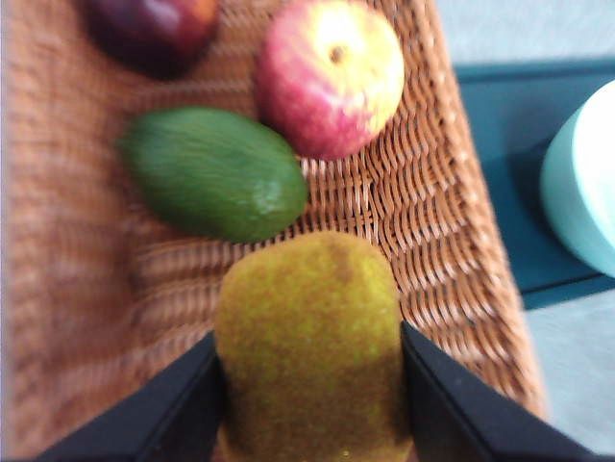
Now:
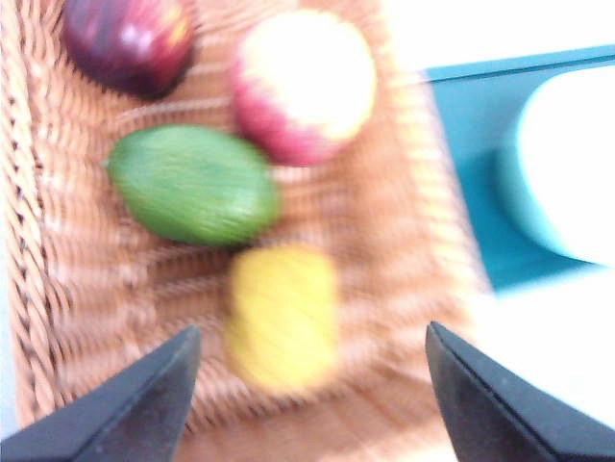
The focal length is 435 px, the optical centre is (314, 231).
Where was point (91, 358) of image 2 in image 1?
[89, 362]
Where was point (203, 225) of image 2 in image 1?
[222, 219]
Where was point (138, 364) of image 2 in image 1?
on the gripper
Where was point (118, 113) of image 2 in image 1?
[131, 89]
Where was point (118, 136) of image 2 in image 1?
[131, 114]
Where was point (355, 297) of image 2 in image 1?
hidden
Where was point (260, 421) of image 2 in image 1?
hidden
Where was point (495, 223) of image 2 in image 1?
[527, 234]
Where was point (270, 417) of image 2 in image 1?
hidden
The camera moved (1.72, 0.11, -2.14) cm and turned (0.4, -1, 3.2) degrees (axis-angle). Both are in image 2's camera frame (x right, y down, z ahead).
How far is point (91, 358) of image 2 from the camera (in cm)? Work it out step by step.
Same point in image 1: (89, 362)
Lens distortion: small
Corrected for the turn = (89, 362) rotated by (-0.4, 1, -3.2) degrees = (106, 376)
Shift in y = 376 − 358 = 18 px
Pixels from centre = 376 − 231 = 145 px
Depth = (focal length × move down − pixels from centre × move ahead) / shift = (435 × 0.11 − 145 × (-2.14)) / 18 = (47.85 − (-310.3)) / 18 = 358.15 / 18 = 19.9 cm
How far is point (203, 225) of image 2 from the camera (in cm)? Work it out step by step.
Same point in image 1: (222, 219)
Lens distortion: small
Corrected for the turn = (222, 219) rotated by (-0.4, 1, -3.2) degrees = (229, 227)
Shift in x = 229 − 203 = 26 px
Pixels from centre = 229 − 314 = -85 px
Depth = (focal length × move right − pixels from centre × move ahead) / shift = (435 × 1.72 − (-85) × (-2.14)) / 26 = (748.2 − 181.9) / 26 = 566.3 / 26 = 21.8 cm
